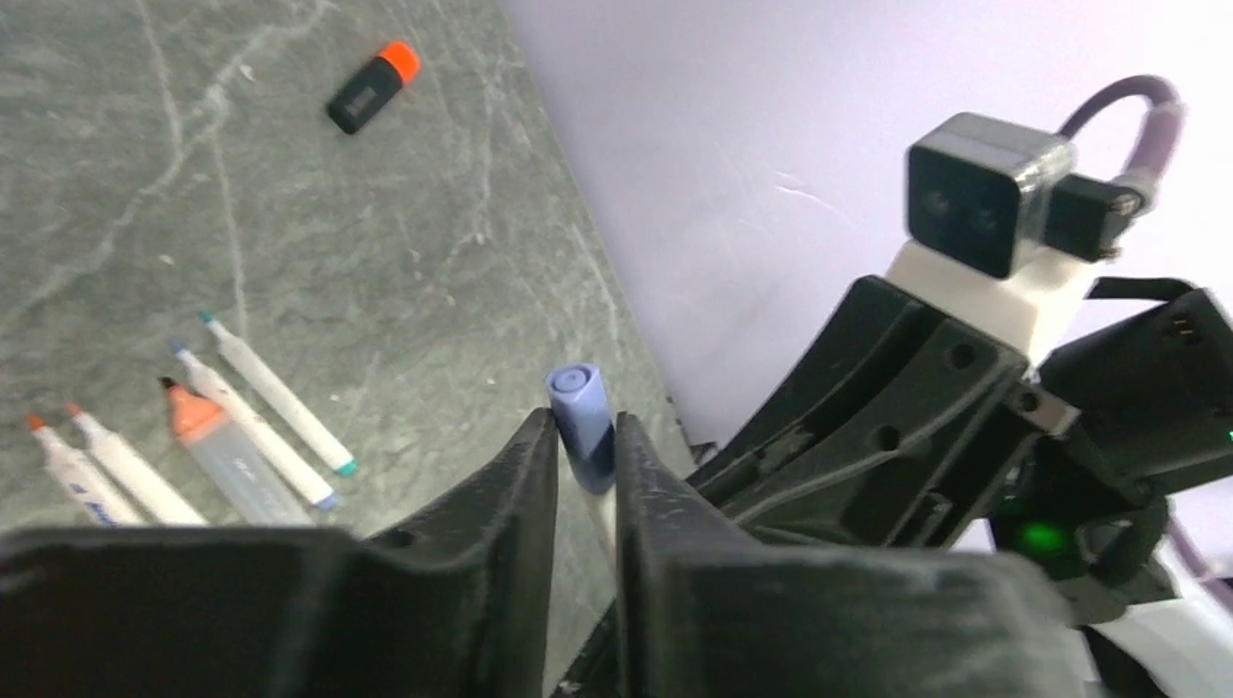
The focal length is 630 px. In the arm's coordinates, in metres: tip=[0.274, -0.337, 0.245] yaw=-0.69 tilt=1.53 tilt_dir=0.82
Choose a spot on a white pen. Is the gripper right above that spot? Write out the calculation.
White pen: at (237, 352)
Going straight down, the gripper lands at: (151, 576)
Error right in the picture ~ -0.007 m (as if seen from straight overhead; perspective puts the point's pixel right of the landing spot)
Error up in the picture ~ 0.107 m
Picture right, in the arm's axes = (cos(yaw), sin(yaw)) = (cos(-0.69), sin(-0.69)) = (0.771, -0.637)
Picture up, in the arm's axes = (-sin(yaw), cos(yaw)) = (0.637, 0.771)
Move = error right * picture right + error up * picture up = -0.007 * (0.771, -0.637) + 0.107 * (0.637, 0.771) = (0.063, 0.087) m
Target = tip + move = (0.274, -0.337) + (0.063, 0.087) = (0.337, -0.250) m
Length of the move = sqrt(0.063**2 + 0.087**2) = 0.107 m
Lined up (within 0.02 m)? 0.107 >= 0.02, so no
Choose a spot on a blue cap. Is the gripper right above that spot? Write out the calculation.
Blue cap: at (576, 381)
Going straight down, the gripper lands at: (151, 576)
Error right in the picture ~ -0.018 m (as if seen from straight overhead; perspective puts the point's pixel right of the landing spot)
Error up in the picture ~ 0.000 m
Picture right, in the arm's axes = (cos(yaw), sin(yaw)) = (cos(-0.69), sin(-0.69)) = (0.771, -0.637)
Picture up, in the arm's axes = (-sin(yaw), cos(yaw)) = (0.637, 0.771)
Move = error right * picture right + error up * picture up = -0.018 * (0.771, -0.637) + 0.000 * (0.637, 0.771) = (-0.014, 0.011) m
Target = tip + move = (0.274, -0.337) + (-0.014, 0.011) = (0.260, -0.326) m
Length of the move = sqrt((-0.014)**2 + 0.011**2) = 0.018 m
Lined up (within 0.02 m)? 0.018 < 0.02, so yes
